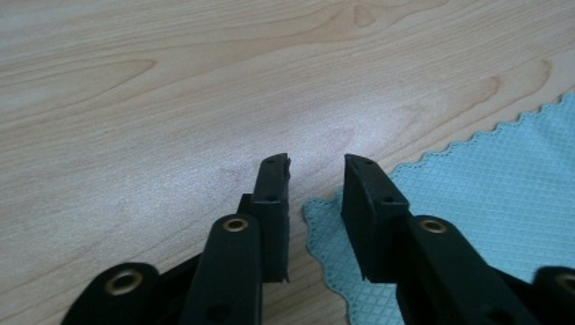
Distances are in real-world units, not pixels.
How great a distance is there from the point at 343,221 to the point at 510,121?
96mm

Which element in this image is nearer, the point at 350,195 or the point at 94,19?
the point at 350,195

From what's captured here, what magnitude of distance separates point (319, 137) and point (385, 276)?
0.209 ft

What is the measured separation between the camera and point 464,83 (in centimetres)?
14.1

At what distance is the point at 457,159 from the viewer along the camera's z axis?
125 mm

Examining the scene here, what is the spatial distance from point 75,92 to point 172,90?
1.55 inches

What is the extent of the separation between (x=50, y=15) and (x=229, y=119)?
99mm

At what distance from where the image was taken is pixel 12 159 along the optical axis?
10.9 cm

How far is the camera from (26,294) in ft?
0.307

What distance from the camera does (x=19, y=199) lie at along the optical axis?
10.4 cm

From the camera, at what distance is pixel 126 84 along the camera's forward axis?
12.5 cm

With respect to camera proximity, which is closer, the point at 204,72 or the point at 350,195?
the point at 350,195

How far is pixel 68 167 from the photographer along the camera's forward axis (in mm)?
110

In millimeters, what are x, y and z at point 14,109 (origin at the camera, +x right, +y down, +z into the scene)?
(-109, -21, 116)

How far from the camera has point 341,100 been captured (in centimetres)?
13.2

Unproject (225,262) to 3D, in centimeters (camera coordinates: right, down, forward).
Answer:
(-1.2, 2.0, 5.8)

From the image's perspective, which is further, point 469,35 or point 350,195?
point 469,35

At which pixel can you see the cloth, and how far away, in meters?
(502, 197), 0.121 meters
